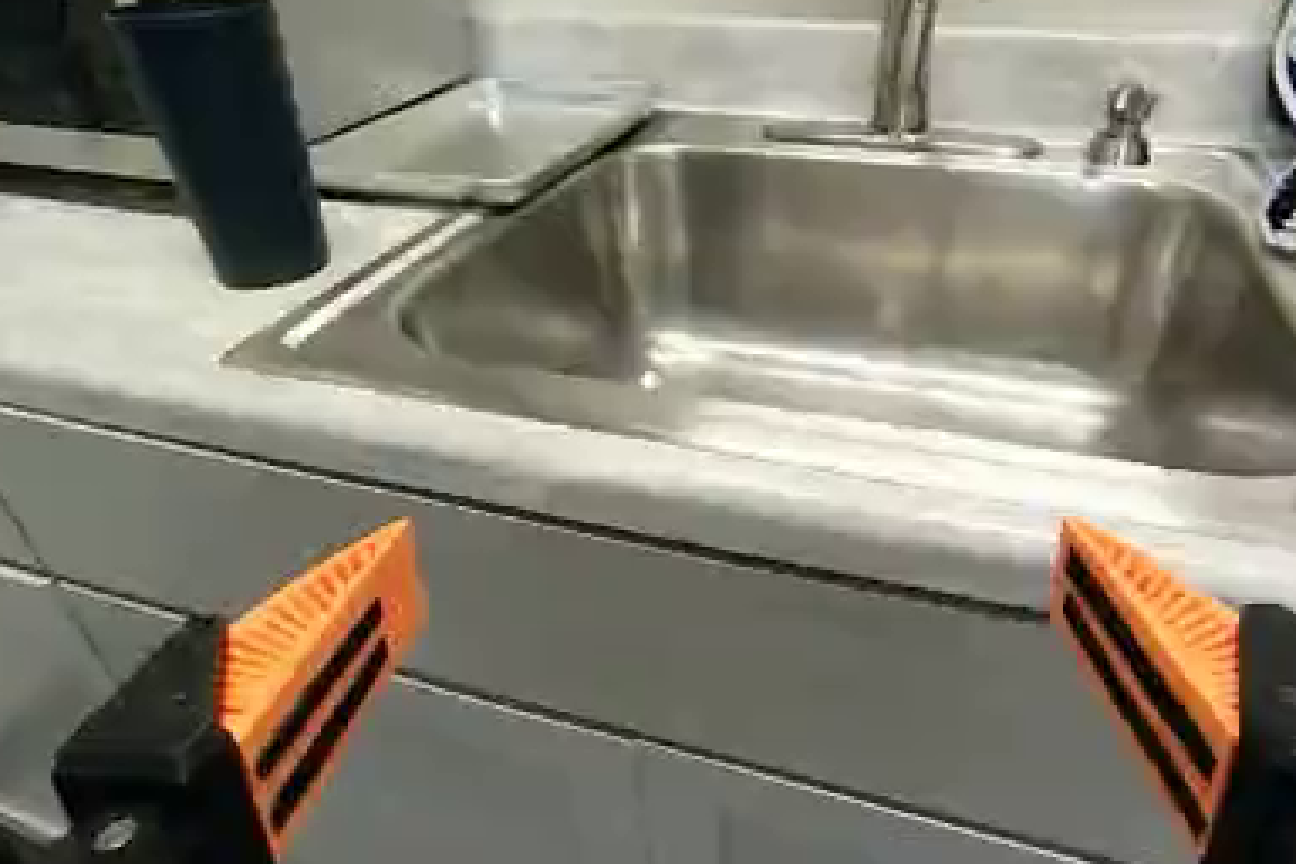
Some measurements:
1. Should a rope on the dark cup be pulled rightwards to centre it in the frame?
yes
2. If only the left half of the picture were kept, would the dark cup be cropped out?
no
